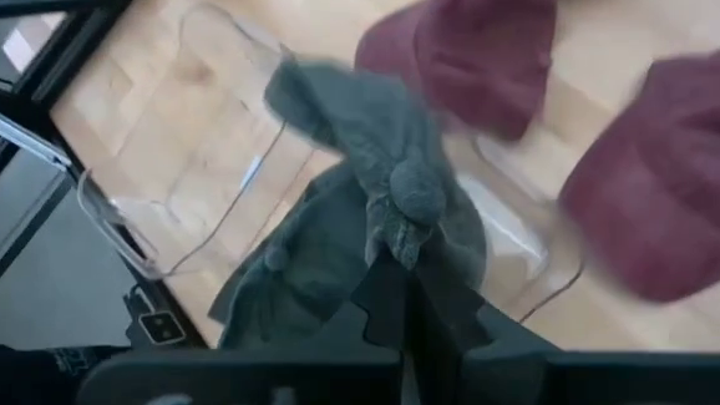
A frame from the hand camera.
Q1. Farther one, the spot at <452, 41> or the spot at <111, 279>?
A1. My answer is the spot at <111, 279>.

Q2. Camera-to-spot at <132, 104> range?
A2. Maybe 57.5 centimetres.

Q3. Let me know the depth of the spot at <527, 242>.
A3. Approximately 37.2 centimetres.

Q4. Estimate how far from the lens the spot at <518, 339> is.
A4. Estimated at 6.0 centimetres.

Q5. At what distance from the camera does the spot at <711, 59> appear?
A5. Maybe 31.8 centimetres.

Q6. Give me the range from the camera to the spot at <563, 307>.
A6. Estimated at 35.4 centimetres.

